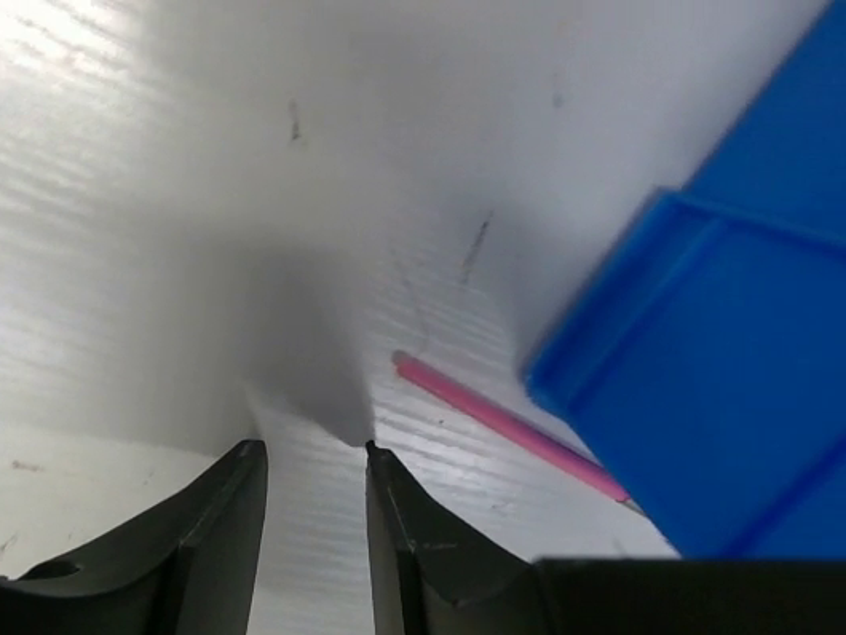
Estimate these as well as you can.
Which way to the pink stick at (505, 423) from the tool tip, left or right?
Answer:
Right.
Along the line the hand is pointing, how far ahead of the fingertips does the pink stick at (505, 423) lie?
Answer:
About 12 mm.
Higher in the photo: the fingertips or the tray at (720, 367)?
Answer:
The tray at (720, 367).
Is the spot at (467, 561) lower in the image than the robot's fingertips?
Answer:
Yes.
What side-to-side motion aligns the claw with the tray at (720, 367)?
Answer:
Right by 74 mm.
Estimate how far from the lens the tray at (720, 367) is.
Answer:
About 110 mm.
